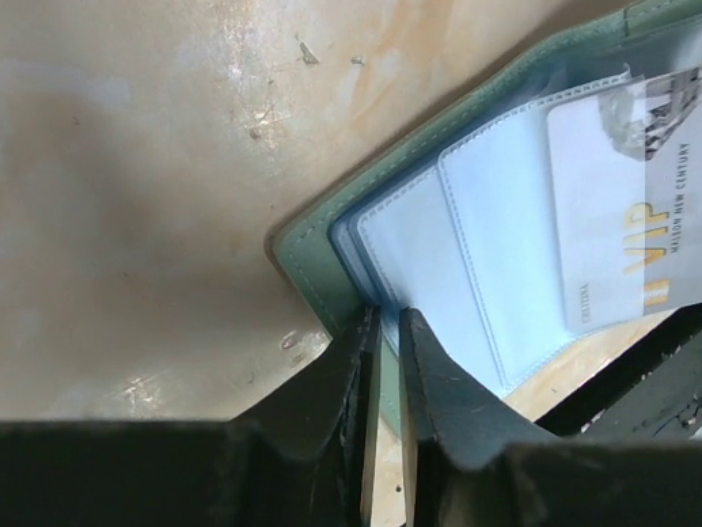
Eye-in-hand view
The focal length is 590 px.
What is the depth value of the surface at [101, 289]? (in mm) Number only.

110

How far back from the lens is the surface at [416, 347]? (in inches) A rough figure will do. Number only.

4

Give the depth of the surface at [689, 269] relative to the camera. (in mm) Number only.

168

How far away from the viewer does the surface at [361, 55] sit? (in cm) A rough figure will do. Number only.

12

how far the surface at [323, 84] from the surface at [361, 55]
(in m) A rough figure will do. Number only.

0.01

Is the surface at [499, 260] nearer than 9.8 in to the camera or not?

yep

